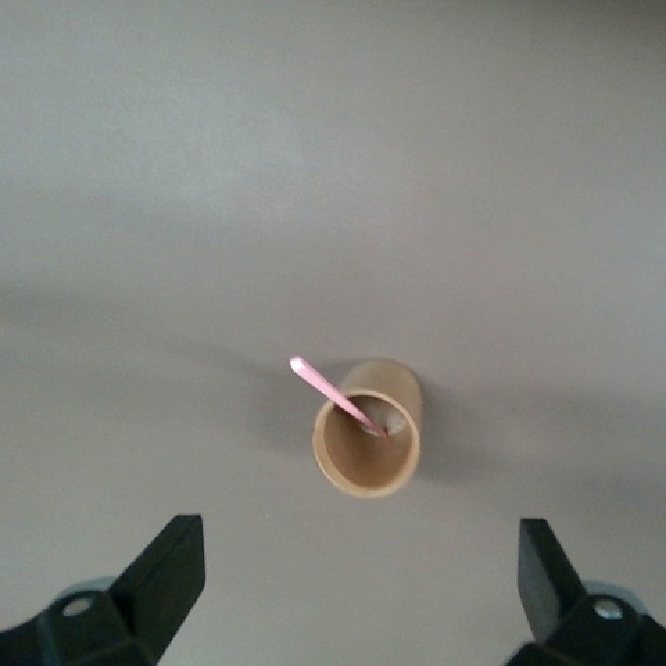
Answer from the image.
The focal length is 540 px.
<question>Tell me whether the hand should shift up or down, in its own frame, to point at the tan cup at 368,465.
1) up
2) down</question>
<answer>2) down</answer>
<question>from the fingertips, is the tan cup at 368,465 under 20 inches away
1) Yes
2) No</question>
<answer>1) Yes</answer>
